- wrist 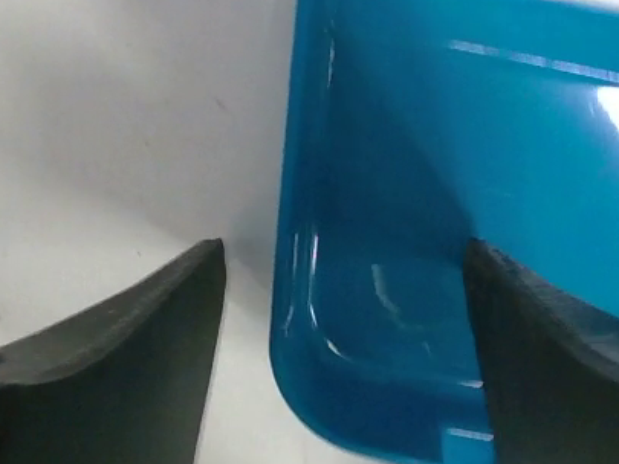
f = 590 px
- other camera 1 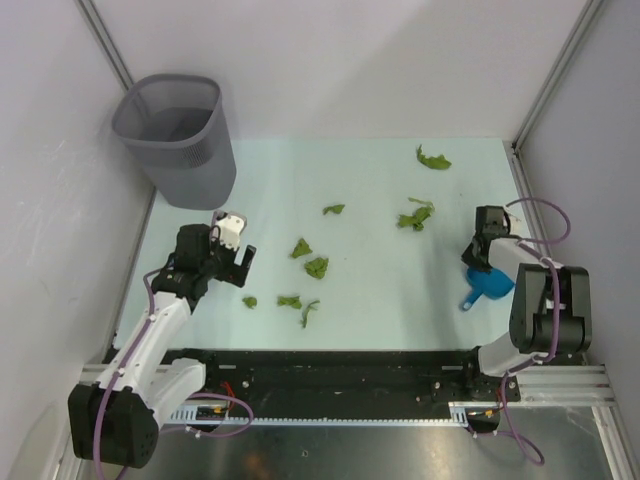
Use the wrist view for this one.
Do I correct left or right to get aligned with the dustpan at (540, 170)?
Right
